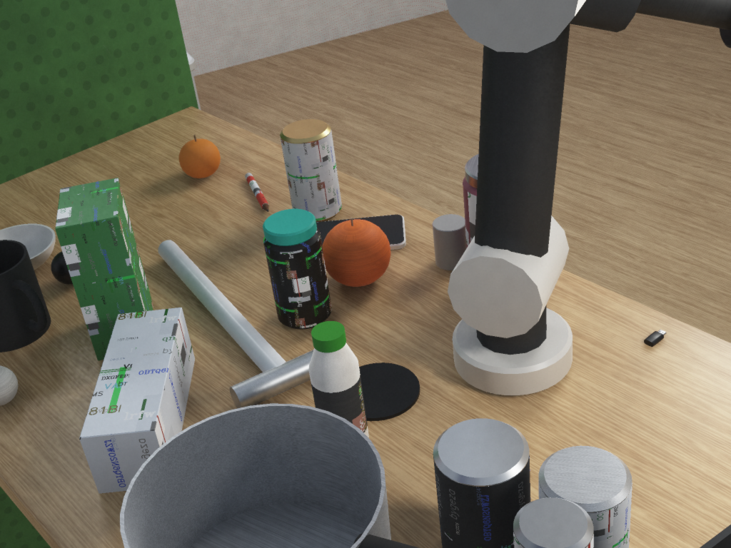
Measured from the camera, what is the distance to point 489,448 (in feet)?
2.50

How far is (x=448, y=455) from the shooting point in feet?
2.49

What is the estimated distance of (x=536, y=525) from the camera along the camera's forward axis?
0.66 m

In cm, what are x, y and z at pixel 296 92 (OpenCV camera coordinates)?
(-25.5, -67.3, 367.4)

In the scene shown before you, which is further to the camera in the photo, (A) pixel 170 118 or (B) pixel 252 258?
(A) pixel 170 118

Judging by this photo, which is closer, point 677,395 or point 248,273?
point 677,395

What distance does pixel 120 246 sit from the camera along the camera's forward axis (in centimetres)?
103.3

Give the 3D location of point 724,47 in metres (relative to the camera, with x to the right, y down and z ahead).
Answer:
(1.299, -0.821, 3.590)

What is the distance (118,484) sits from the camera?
91.8cm

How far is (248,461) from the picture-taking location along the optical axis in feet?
2.80

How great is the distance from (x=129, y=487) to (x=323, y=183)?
600 millimetres

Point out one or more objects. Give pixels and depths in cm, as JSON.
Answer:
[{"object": "bottle", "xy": [336, 375], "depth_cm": 88.3}, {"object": "jar", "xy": [297, 268], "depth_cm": 105.8}]

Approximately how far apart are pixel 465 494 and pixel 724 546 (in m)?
0.18

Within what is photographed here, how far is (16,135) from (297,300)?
26.12 inches

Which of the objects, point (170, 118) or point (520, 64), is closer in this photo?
point (520, 64)

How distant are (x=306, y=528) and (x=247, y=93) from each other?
3.02 metres

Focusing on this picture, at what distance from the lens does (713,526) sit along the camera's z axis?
814mm

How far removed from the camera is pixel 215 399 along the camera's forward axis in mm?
1022
